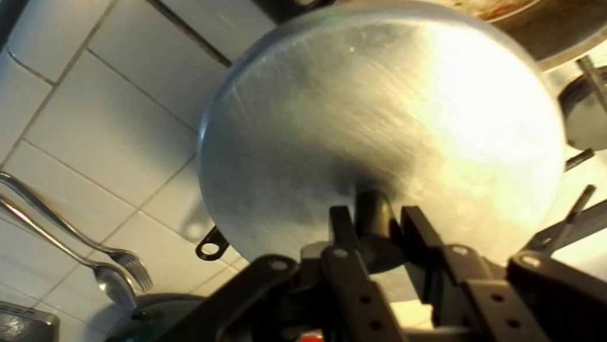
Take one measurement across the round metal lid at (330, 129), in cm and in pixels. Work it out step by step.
Real size ≈ 13.7 cm
Edges: (200, 128), (562, 132)
Size in the image = √((562 - 200)² + (132 - 128)²) = 362 px
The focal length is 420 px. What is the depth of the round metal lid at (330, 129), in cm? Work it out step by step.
Depth = focal length · real size / size in the image = 420 · 13.7 / 362 = 15.9 cm
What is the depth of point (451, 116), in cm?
15.4
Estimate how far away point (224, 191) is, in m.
0.189
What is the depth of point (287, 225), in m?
0.196
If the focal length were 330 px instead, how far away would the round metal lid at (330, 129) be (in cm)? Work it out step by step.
Depth = focal length · real size / size in the image = 330 · 13.7 / 362 = 12.5 cm
